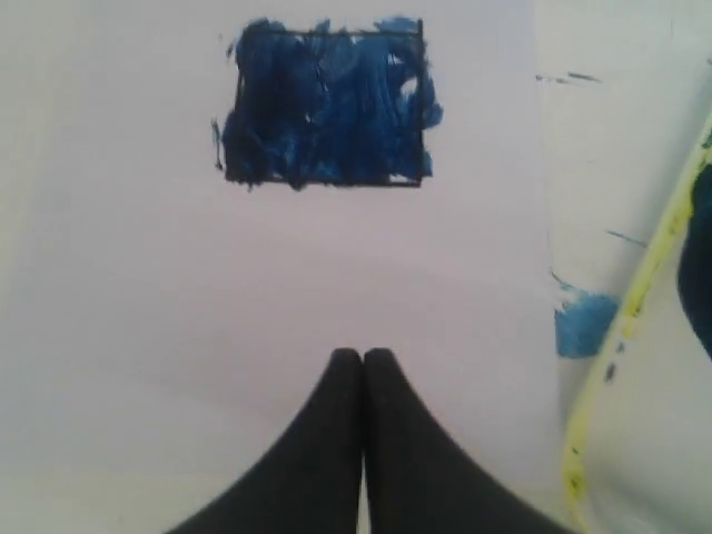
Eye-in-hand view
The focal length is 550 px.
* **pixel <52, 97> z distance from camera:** 25.4 centimetres.
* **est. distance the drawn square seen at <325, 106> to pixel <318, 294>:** 8.8 centimetres.
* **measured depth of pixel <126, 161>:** 23.6 centimetres.
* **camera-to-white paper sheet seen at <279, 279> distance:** 21.8 centimetres.
